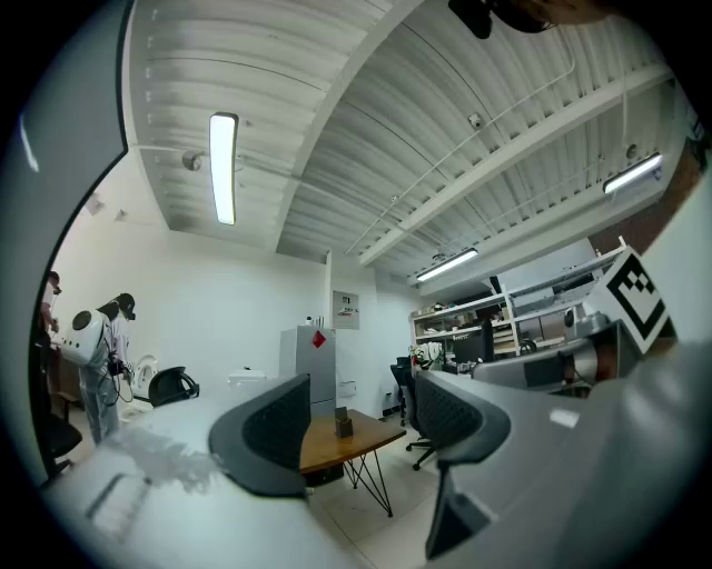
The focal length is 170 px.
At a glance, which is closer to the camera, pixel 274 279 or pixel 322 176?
pixel 322 176

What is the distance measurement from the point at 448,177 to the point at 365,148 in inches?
36.83

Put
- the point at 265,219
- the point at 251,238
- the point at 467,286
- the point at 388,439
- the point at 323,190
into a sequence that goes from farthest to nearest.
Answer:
the point at 467,286, the point at 251,238, the point at 265,219, the point at 323,190, the point at 388,439

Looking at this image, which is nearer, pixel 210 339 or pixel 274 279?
pixel 210 339

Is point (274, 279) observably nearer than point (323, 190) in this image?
No

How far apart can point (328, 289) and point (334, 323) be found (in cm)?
53.3

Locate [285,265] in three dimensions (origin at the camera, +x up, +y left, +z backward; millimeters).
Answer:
(339, 1115, -2430)

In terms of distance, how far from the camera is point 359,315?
8.578 ft

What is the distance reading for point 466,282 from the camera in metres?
3.168

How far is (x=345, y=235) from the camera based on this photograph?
8.009 feet

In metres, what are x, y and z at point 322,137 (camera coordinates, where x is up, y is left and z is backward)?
(1.285, 0.311, -1.135)

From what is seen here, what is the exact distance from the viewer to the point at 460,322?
9.081 ft

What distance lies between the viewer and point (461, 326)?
2.714 meters

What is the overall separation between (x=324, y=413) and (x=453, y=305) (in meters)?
2.717

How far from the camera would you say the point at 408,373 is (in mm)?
1452

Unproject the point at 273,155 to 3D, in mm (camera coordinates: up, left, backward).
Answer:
(1234, 794, -1224)

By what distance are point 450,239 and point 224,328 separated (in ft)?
11.509

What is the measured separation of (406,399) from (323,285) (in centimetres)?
197.1

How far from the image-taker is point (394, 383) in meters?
2.728

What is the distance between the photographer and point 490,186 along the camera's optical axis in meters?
1.493

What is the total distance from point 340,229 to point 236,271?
1580 millimetres

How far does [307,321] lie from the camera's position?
1888 millimetres

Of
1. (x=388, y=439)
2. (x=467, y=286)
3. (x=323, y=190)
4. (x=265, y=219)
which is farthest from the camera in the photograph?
(x=467, y=286)
